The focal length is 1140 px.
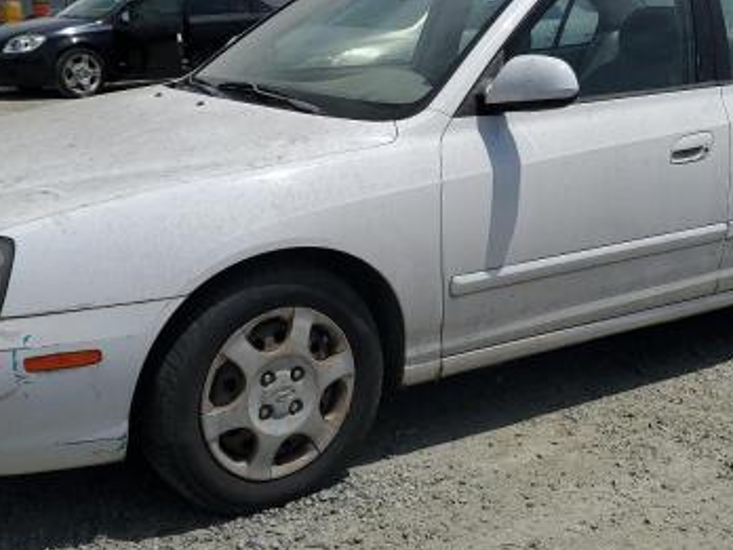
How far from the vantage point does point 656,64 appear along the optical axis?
389cm

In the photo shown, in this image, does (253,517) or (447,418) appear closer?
(253,517)

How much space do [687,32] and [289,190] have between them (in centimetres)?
174

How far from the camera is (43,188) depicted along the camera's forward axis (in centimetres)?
298

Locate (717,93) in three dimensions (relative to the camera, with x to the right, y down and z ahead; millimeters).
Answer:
(1238, -639, 3972)

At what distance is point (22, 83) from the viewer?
13.5 meters

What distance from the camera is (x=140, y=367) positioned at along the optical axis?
2.90 metres

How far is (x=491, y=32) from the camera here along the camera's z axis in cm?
351

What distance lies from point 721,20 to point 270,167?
1924mm

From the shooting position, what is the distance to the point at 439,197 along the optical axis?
10.8 feet

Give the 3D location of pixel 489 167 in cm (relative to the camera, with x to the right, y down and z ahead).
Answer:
(37, -32, 338)

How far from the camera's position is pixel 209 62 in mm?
4303

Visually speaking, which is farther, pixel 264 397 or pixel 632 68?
pixel 632 68

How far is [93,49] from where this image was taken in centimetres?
1349

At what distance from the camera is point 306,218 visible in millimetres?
3049

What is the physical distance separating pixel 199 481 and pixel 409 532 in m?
0.59

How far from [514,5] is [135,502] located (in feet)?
6.22

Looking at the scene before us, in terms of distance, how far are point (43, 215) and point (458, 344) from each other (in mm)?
1310

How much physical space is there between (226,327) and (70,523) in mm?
732

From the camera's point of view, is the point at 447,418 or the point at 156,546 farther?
the point at 447,418

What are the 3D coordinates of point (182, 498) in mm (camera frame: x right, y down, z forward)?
(-520, 631, 3264)
